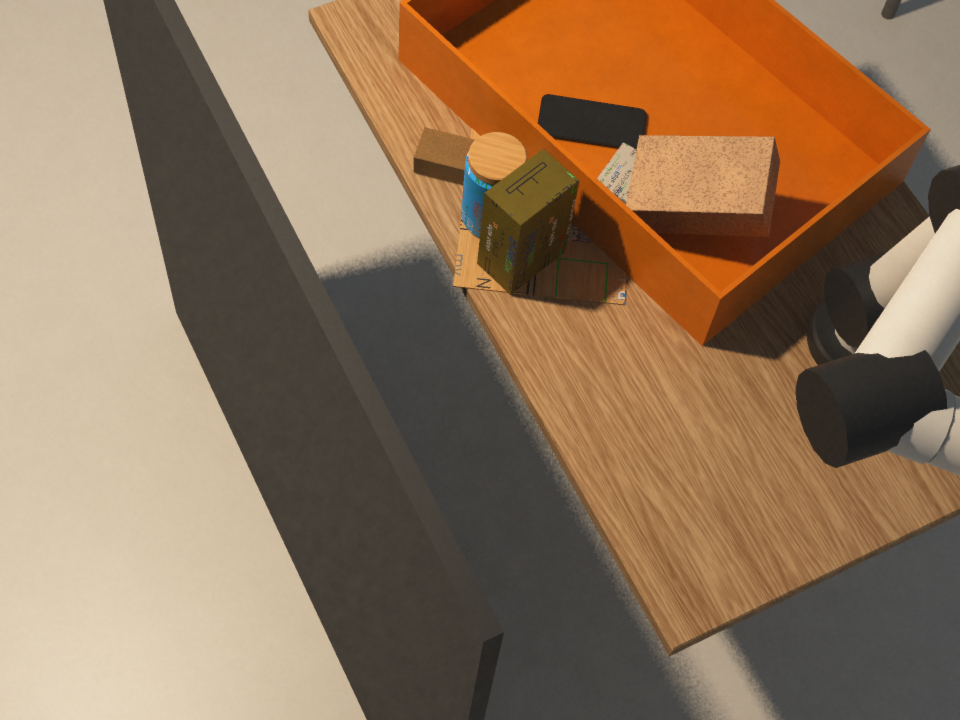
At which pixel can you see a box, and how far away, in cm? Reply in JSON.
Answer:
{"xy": [526, 221], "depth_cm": 184.9}

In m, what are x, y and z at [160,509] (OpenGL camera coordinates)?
(-0.531, -0.249, -2.556)

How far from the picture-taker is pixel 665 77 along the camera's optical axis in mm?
2174

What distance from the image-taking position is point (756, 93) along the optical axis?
2.170 meters

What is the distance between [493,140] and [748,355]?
42.6 centimetres

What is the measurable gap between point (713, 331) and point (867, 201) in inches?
11.56

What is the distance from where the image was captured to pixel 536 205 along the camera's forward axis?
1.860 m

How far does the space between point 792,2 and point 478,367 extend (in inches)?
42.59

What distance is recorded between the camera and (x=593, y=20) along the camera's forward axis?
7.268 ft

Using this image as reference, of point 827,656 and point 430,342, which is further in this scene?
point 430,342

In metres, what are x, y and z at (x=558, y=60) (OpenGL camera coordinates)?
(0.111, 0.424, -2.177)

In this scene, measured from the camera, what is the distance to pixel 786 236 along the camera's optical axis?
6.753ft

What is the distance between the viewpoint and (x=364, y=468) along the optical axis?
1537 mm

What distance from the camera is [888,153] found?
82.42 inches

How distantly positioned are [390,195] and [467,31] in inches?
28.32

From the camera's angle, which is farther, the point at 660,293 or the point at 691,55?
the point at 691,55

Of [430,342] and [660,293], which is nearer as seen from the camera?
[660,293]

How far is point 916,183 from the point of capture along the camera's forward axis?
2.961 m
